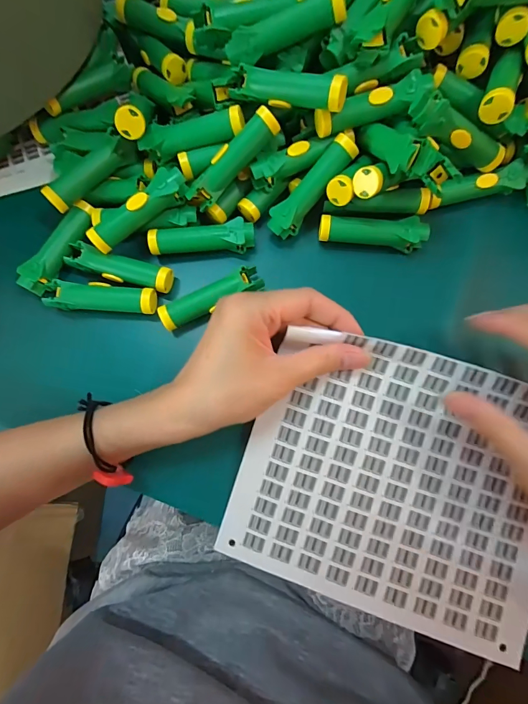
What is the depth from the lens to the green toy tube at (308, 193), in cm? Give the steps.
Opposite edges: (351, 135), (274, 234)
Actual size across the line of sight ≈ 9.4 cm
Size in pixels = √((351 − 274)² + (234 − 135)²) = 125 px
Focal length ≈ 350 px
Distance from the camera = focal length × actual size / size in pixels = 350 × 9.4 / 125 = 26.3 cm
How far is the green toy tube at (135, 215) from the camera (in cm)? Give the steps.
Opposite edges: (94, 246), (183, 176)
Actual size across the line of sight ≈ 8.4 cm
Size in pixels = √((183 − 94)² + (246 − 176)²) = 113 px
Distance from the camera = focal length × actual size / size in pixels = 350 × 8.4 / 113 = 26.0 cm
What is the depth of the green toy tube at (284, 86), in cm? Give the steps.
Opposite edges: (243, 80), (346, 94)
Actual size across the line of sight ≈ 7.0 cm
Size in pixels = √((346 − 243)² + (94 − 80)²) = 104 px
Distance from the camera = focal length × actual size / size in pixels = 350 × 7.0 / 104 = 23.6 cm
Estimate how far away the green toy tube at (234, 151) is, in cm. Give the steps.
Opposite edges: (272, 114), (194, 202)
Actual size across the line of sight ≈ 8.5 cm
Size in pixels = √((272 − 194)² + (202 − 114)²) = 118 px
Distance from the camera = focal length × actual size / size in pixels = 350 × 8.5 / 118 = 25.2 cm
